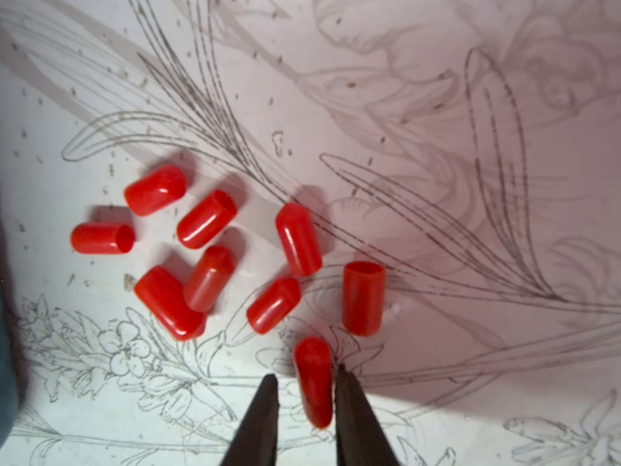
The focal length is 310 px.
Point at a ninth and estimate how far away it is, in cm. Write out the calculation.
Position in the image: (313, 383)
Edges: (310, 336), (321, 429)
Size in pixels = √((321 − 310)² + (429 − 336)²) = 94 px
Real size ≈ 2.8 cm
Distance = focal length × real size ÷ size in pixels = 310 × 2.8 ÷ 94 = 9.2 cm
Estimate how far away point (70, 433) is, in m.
0.13
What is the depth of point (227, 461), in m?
0.06
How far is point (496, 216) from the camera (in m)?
0.08
